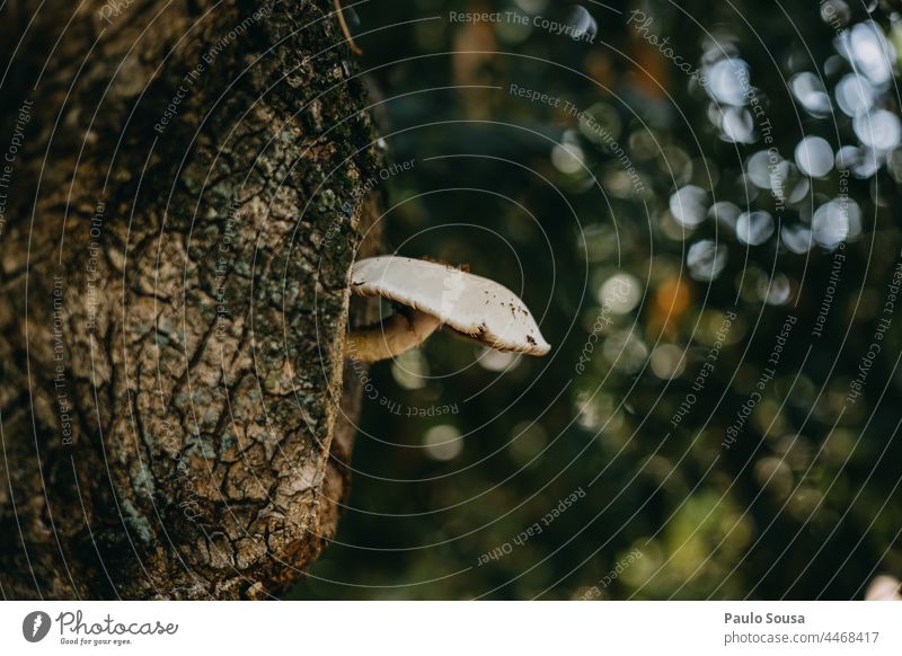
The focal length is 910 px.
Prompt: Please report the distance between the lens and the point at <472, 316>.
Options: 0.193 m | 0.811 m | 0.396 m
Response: 0.396 m

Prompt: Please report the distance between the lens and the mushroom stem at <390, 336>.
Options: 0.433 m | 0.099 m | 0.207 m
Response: 0.433 m

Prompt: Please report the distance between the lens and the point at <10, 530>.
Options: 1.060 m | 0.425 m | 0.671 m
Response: 0.425 m

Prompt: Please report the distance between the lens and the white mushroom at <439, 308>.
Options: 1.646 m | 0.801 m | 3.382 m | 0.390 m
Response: 0.390 m

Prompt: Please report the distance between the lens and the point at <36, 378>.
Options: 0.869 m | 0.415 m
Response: 0.415 m

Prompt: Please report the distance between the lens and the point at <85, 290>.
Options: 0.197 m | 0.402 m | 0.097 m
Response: 0.402 m

